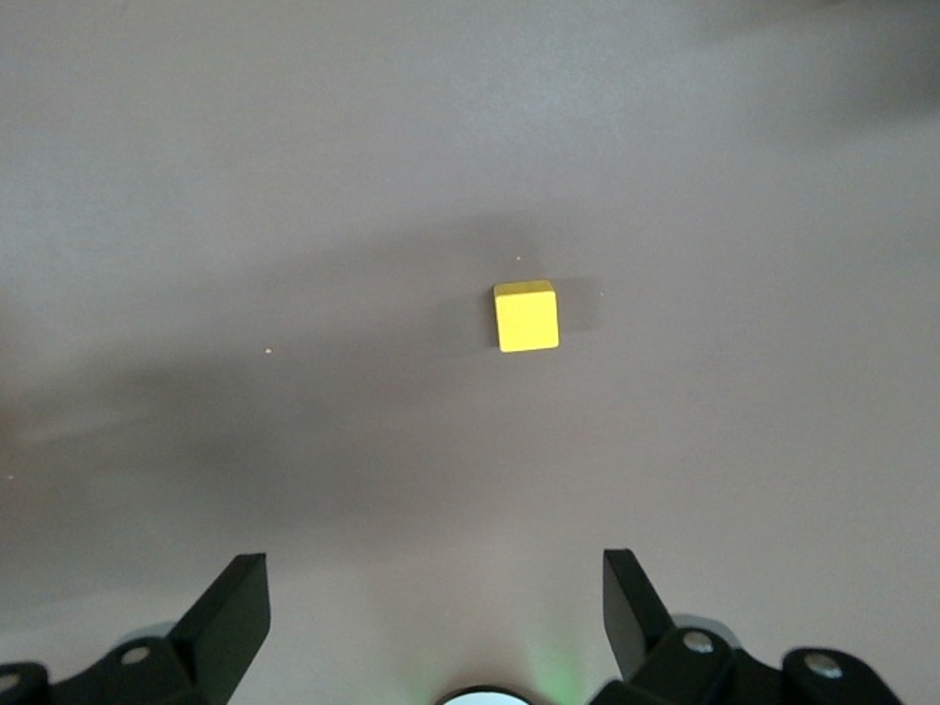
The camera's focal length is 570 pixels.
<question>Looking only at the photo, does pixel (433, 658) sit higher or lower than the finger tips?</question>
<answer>In the photo, pixel (433, 658) appears lower than the finger tips.</answer>
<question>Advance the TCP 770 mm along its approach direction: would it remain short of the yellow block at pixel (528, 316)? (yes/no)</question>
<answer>No.</answer>
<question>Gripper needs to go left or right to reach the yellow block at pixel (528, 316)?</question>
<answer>For the yellow block at pixel (528, 316), it's right.</answer>
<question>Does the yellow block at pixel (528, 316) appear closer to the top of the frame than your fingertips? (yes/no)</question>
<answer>Yes.</answer>
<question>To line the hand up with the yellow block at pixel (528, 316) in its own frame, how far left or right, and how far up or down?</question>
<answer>The gripper should go 58 mm to the right and 55 mm up.</answer>
